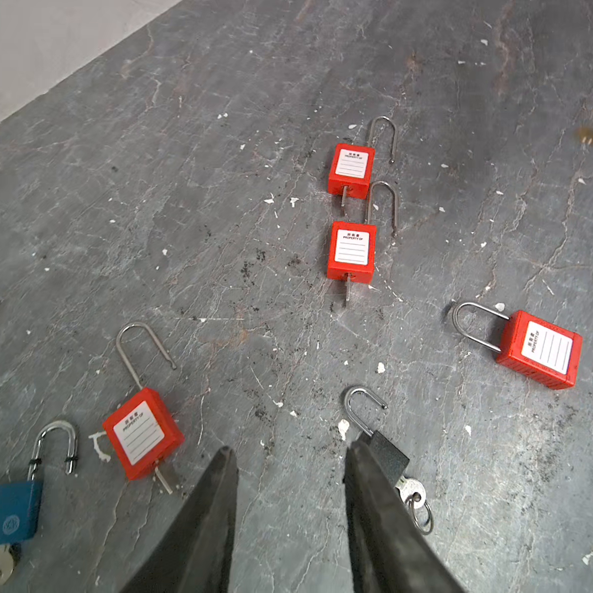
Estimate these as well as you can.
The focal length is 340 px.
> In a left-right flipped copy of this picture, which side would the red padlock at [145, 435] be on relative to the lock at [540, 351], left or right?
right
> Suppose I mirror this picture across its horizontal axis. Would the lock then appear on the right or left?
right
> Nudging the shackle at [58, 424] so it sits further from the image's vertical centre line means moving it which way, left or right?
left
